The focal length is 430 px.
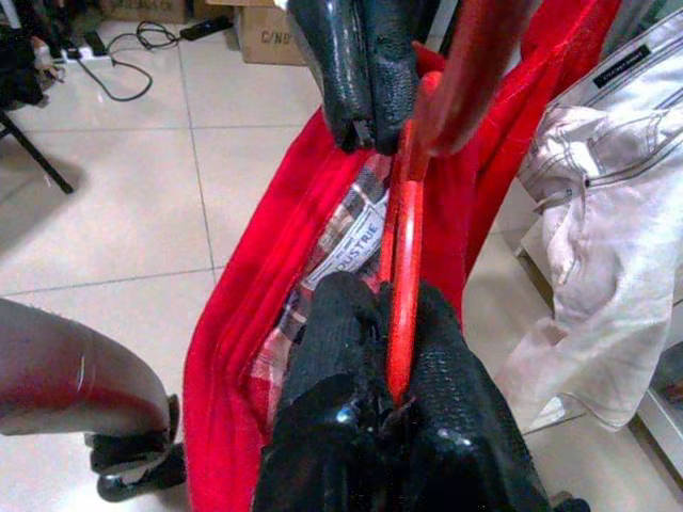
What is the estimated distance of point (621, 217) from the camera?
13.16 inches

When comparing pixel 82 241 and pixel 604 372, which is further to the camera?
pixel 82 241

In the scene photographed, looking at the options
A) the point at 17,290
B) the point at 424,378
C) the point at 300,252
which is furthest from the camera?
the point at 17,290

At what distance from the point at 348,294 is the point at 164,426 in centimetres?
48.2

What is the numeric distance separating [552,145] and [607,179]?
76 millimetres

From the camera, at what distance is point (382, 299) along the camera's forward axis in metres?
0.080

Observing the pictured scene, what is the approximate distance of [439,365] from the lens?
0.063m

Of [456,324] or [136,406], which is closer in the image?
[456,324]

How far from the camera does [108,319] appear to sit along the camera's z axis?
2.809 ft

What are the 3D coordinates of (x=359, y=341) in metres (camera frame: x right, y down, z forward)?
(0.002, 0.014, 0.065)

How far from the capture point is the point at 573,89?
490mm

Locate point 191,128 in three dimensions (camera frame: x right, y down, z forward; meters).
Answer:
(-0.440, -0.358, 1.240)

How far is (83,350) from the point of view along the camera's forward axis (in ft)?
1.190

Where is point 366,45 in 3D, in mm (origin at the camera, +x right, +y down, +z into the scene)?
(5, -48, 98)

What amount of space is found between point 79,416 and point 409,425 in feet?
1.322

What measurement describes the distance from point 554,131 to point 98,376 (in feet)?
1.566

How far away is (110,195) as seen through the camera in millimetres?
1037

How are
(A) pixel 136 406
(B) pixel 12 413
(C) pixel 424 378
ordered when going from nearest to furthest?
(C) pixel 424 378 < (B) pixel 12 413 < (A) pixel 136 406

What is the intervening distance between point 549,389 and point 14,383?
44.1cm

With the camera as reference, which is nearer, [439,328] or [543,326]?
[439,328]

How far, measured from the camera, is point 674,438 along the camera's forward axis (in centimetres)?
85.6

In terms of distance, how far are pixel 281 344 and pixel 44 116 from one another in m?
1.326

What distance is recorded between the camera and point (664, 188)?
0.304m
